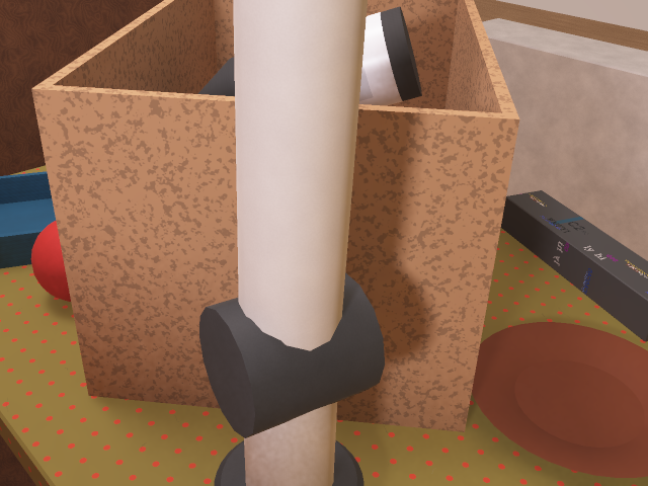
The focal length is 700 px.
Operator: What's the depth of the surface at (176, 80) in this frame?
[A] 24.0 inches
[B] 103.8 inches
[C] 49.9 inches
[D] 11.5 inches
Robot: [A]
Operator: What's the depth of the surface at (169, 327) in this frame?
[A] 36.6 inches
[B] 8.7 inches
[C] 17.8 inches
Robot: [C]
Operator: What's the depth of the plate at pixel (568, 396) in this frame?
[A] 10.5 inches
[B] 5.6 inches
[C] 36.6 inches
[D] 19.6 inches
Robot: [D]
